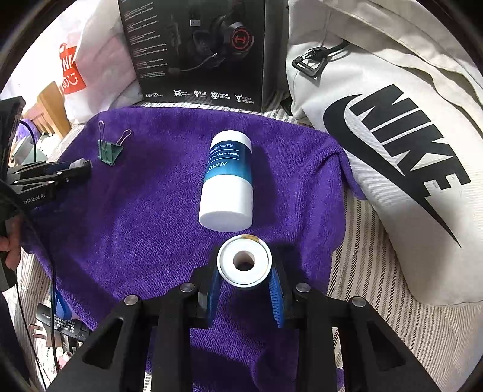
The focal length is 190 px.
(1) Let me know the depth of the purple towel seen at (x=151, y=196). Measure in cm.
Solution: 15.3 centimeters.
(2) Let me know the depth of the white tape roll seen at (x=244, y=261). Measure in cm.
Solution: 10.8 centimeters.
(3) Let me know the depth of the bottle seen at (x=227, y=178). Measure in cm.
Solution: 11.7 centimeters.
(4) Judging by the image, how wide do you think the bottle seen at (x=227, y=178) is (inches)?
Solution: 1.3 inches.
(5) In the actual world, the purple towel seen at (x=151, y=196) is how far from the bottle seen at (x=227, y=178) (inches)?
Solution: 3.2 inches.
